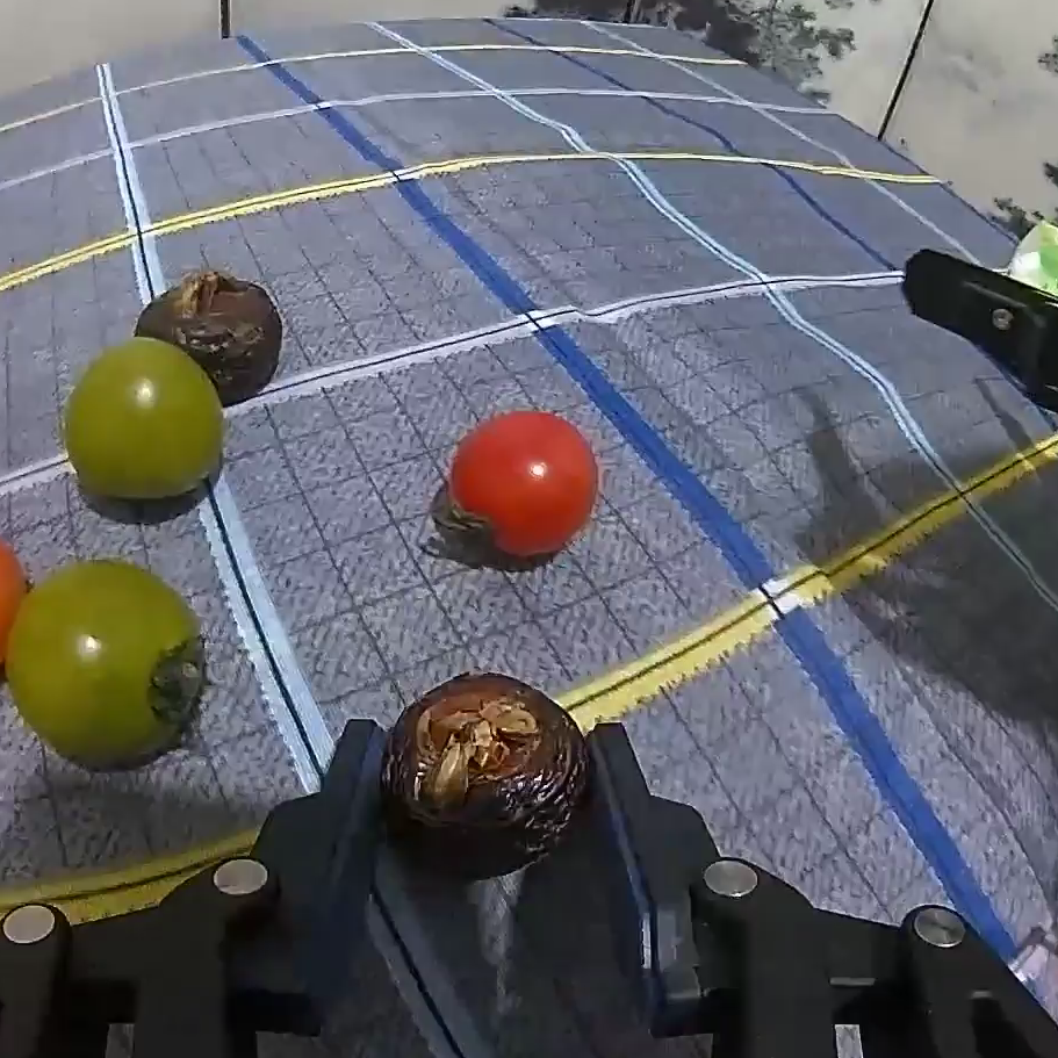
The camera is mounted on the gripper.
> Pick the farther one: the red tomato at (526, 475) or the dark fruit at (481, 763).
The red tomato.
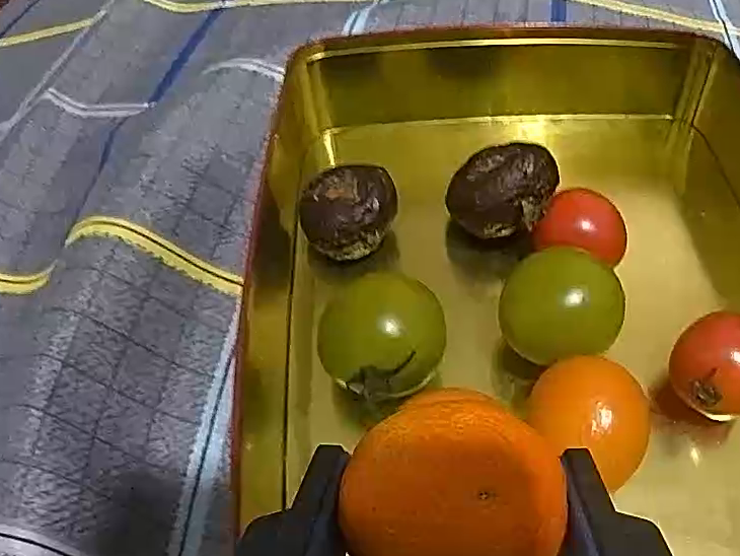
> Pick the farther one: the dark brown round fruit at (500, 189) or the orange fruit at (590, 404).
The dark brown round fruit.
